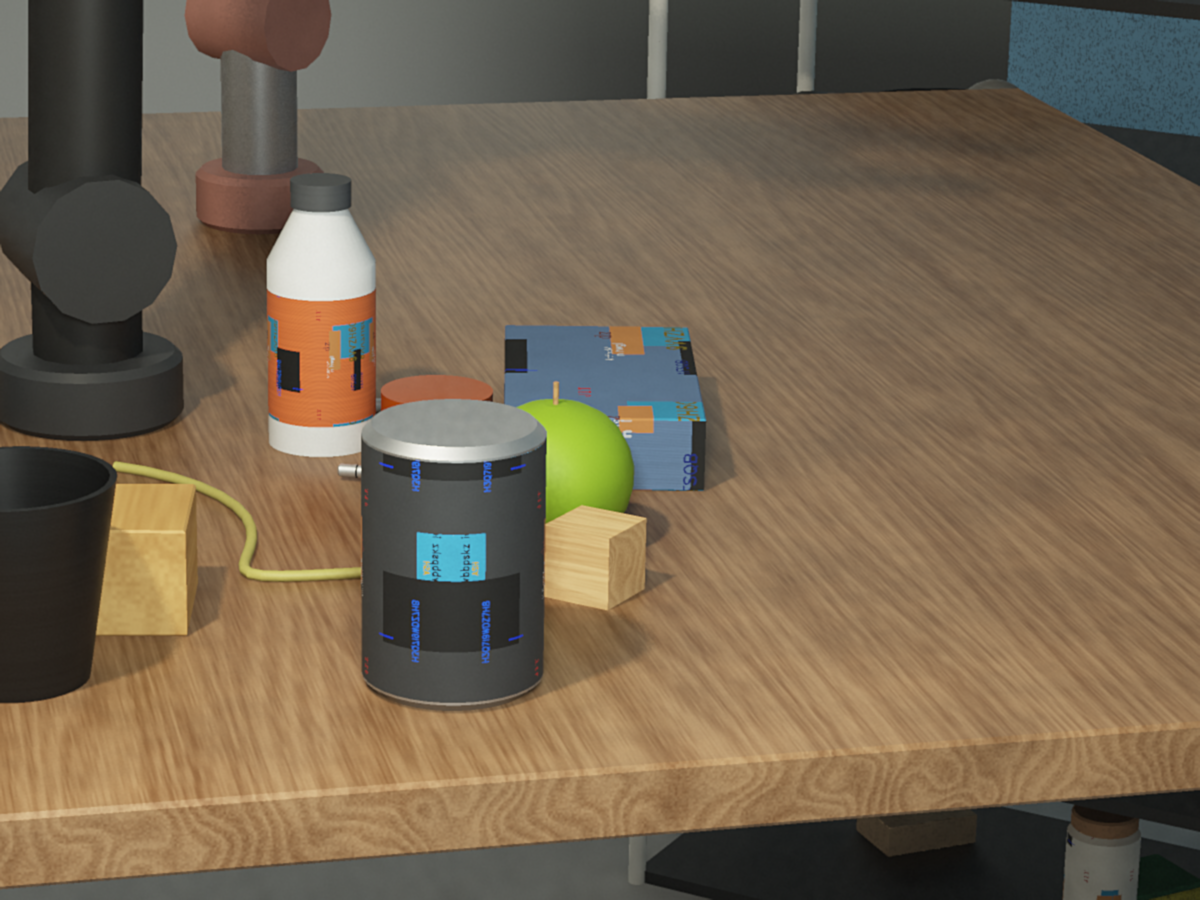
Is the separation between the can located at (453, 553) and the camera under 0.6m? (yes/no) no
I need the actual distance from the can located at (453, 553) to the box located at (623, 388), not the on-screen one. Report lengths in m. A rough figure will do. approximately 0.3m
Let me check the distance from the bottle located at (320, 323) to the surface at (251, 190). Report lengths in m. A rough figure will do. approximately 0.5m
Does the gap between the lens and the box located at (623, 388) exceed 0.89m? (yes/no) yes
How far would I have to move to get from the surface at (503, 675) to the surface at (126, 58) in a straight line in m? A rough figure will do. approximately 0.5m
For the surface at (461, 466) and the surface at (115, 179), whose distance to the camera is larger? the surface at (115, 179)
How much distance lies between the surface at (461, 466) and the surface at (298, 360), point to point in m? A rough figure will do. approximately 0.4m
